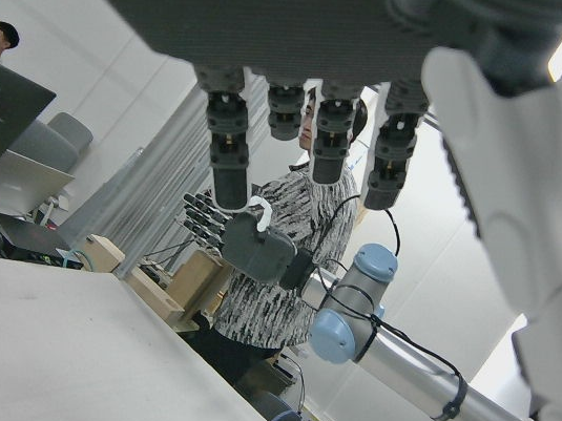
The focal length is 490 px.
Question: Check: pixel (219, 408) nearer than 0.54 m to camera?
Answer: no

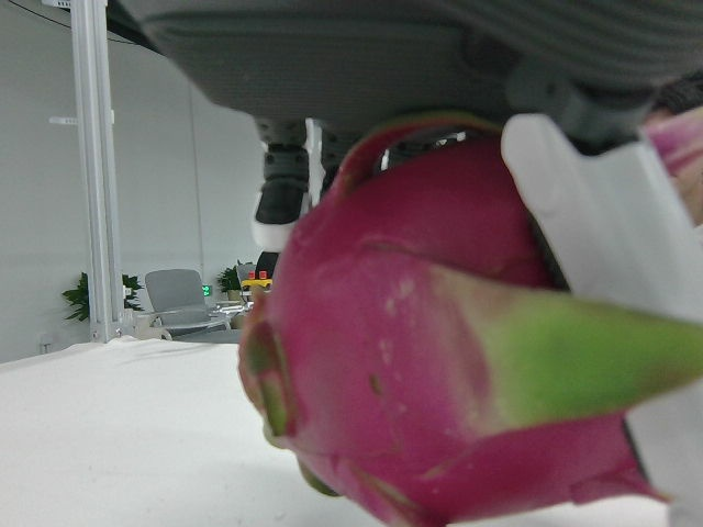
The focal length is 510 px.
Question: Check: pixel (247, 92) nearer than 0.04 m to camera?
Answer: no

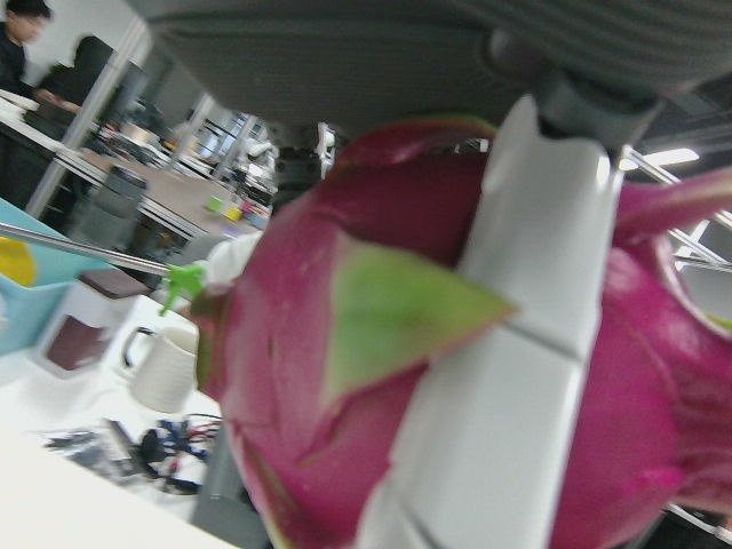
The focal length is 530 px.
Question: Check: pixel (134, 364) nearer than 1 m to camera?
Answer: yes

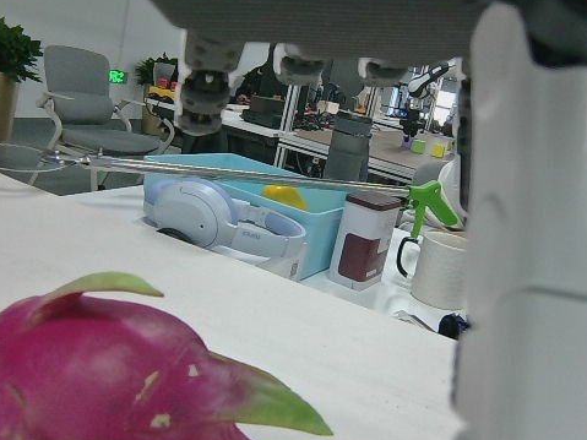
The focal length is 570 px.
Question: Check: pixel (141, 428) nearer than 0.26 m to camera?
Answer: yes

